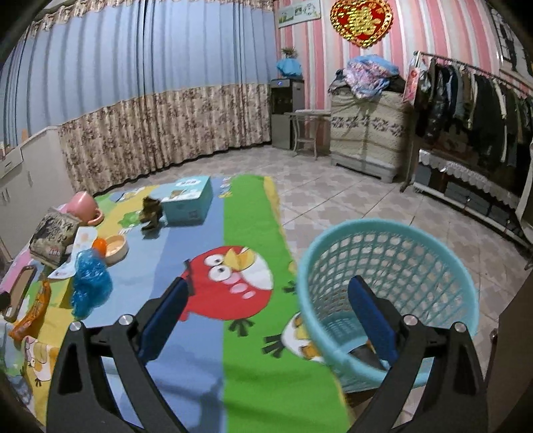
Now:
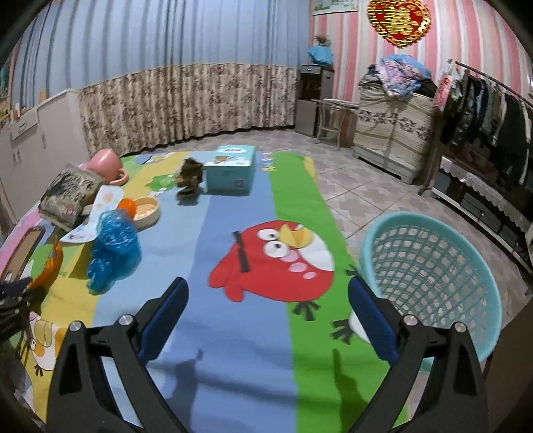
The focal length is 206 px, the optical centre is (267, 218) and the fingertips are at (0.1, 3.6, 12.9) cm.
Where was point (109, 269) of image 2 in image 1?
[87, 299]
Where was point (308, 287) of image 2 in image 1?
[246, 306]
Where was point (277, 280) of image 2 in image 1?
[219, 301]
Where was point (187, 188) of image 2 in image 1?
[149, 223]
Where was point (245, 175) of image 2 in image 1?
[197, 206]
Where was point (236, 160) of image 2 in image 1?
[189, 192]
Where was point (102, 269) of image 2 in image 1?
[81, 299]
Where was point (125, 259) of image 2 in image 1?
[100, 289]
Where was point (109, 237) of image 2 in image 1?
[84, 273]
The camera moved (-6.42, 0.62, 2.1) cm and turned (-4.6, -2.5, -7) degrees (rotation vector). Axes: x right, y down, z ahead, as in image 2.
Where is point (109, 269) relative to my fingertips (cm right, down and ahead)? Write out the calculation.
In image 1: (87, 299)
Lens distortion: too large to triangulate
Depth ~ 16.4 cm
Right of the camera ~ -16.6 cm
Down from the camera ~ 5.4 cm
From the fingertips = (right, down, depth) - fingertips = (-16.6, 5.4, 16.4) - (0.1, 3.6, 12.9) = (-16.7, 1.8, 3.5) cm
Between the fingers? no
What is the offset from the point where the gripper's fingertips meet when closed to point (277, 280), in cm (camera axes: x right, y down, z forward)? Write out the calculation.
In image 1: (219, 301)
Lens distortion: too large to triangulate
Depth ~ 19.5 cm
Right of the camera = (x - centre x) * depth / focal length = (277 - 267) * 19.5 / 206 = 0.9 cm
Down from the camera = (y - centre y) * depth / focal length = (280 - 218) * 19.5 / 206 = 5.9 cm
From the fingertips = (right, down, depth) - fingertips = (0.9, 5.9, 19.5) - (0.1, 3.6, 12.9) = (0.8, 2.3, 6.6) cm
Between the fingers? no
